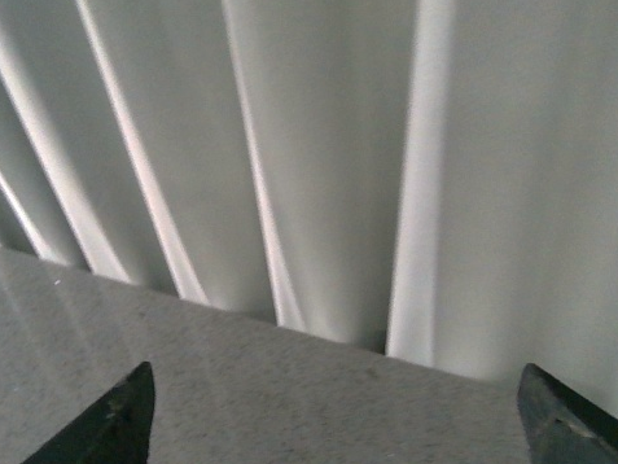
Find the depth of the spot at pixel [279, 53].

Approximately 36 cm.

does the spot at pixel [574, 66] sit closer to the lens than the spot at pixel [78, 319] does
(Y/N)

Y.

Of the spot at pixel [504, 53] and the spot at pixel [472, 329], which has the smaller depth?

Should be the spot at pixel [504, 53].

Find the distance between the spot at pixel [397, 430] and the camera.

44 cm or so.

